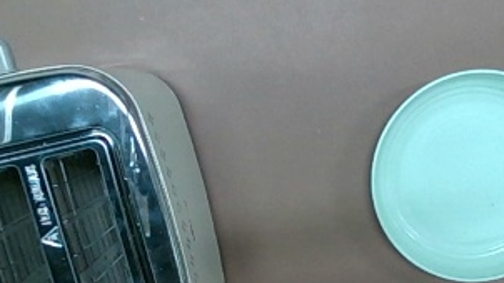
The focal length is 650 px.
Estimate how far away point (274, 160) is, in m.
0.607
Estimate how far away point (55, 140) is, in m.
0.411
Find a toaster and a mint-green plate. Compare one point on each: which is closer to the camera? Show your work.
Toaster: at (59, 175), depth ≈ 43.1 cm
Mint-green plate: at (478, 163), depth ≈ 61.1 cm
Depths: 43.1 < 61.1
Answer: toaster
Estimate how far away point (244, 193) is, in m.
0.611
